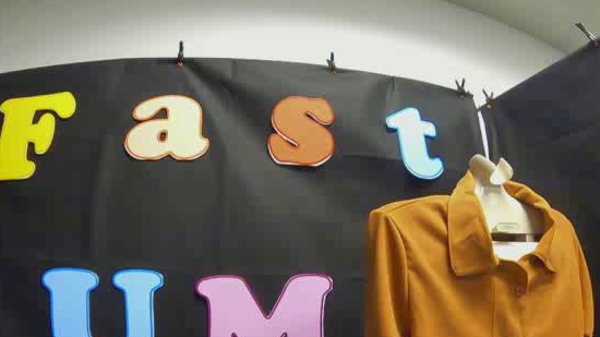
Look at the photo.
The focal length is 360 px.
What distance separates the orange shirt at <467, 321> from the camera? The depth is 40.0 centimeters.
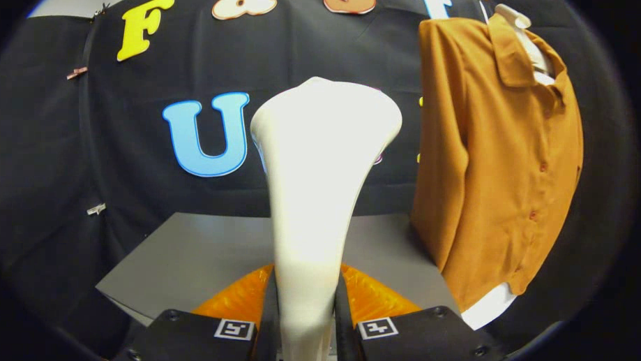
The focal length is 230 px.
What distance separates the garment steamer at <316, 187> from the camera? The depth is 12.1 centimeters.
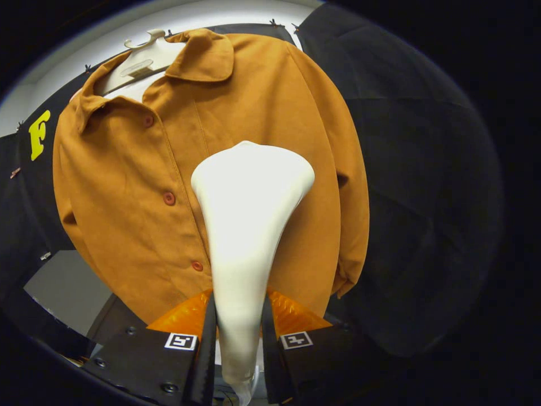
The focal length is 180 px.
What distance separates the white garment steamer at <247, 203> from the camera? The depth is 12.2 centimeters.
